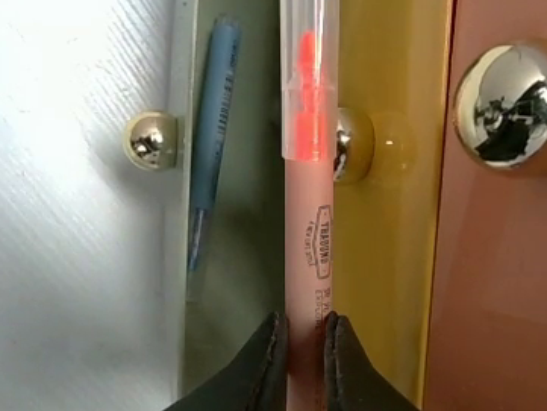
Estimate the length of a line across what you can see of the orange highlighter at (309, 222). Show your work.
Actual size ~ 1.2 cm
Edges: (285, 222), (332, 222)
Size in the image = 332 - 285 = 47 px
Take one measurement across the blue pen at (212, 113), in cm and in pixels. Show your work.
Actual size ~ 8.7 cm
Edges: (188, 274), (227, 19)
Size in the image = sqrt((227 - 188)**2 + (274 - 19)**2) = 258 px
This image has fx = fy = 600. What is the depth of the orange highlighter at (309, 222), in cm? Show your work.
Depth = focal length * actual size / size in the image = 600 * 1.2 / 47 = 15.3 cm
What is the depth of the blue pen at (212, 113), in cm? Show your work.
Depth = focal length * actual size / size in the image = 600 * 8.7 / 258 = 20.2 cm
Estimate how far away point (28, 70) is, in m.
0.255
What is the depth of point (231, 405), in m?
0.088
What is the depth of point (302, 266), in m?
0.147
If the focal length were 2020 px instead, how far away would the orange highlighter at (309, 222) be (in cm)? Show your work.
Depth = focal length * actual size / size in the image = 2020 * 1.2 / 47 = 51.6 cm
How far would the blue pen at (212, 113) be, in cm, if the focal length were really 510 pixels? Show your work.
Depth = focal length * actual size / size in the image = 510 * 8.7 / 258 = 17.2 cm
